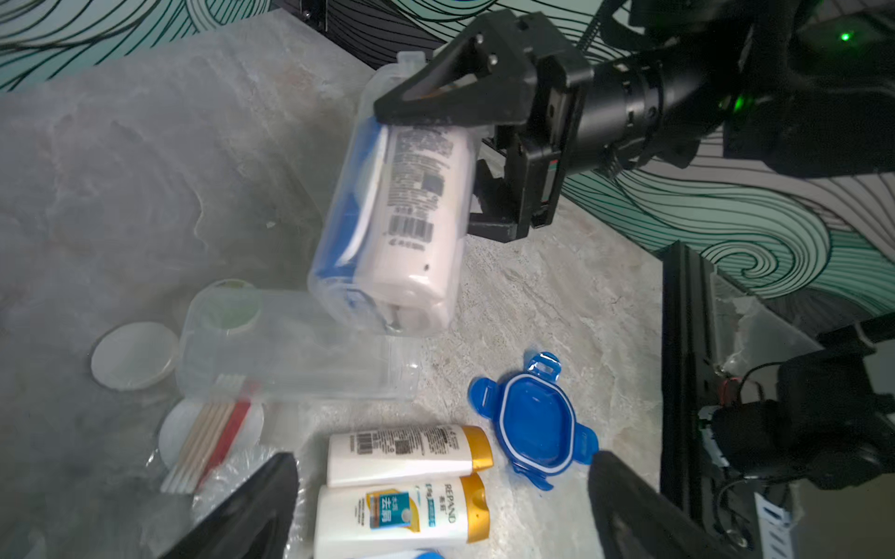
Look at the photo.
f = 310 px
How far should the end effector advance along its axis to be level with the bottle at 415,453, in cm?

8.9 cm.

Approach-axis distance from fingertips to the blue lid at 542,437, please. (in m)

0.135 m.

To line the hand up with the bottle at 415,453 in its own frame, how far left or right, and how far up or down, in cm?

Left by 1.9 cm and down by 11.6 cm.

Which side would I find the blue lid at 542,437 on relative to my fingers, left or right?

Right.

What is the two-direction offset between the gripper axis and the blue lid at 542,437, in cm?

Right by 9.3 cm and down by 15.9 cm.

